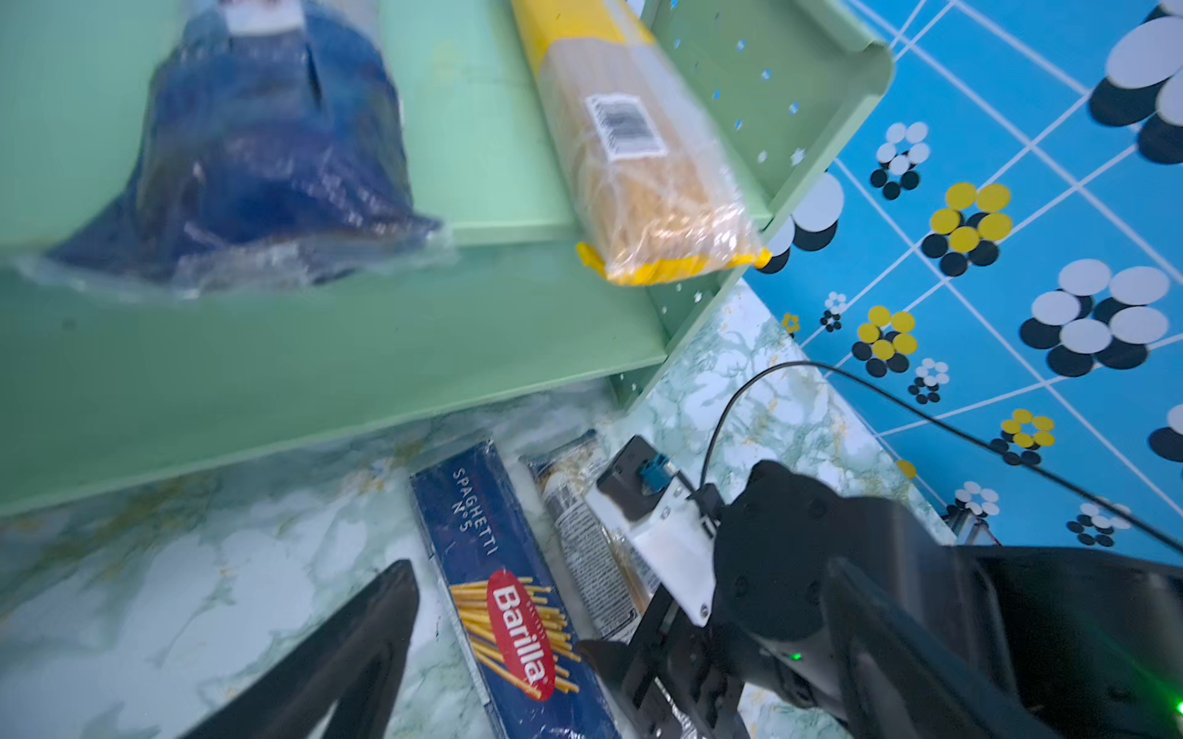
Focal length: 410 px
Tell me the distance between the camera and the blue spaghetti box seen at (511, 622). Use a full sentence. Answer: The camera sees the blue spaghetti box seen at (511, 622) at a depth of 299 millimetres.
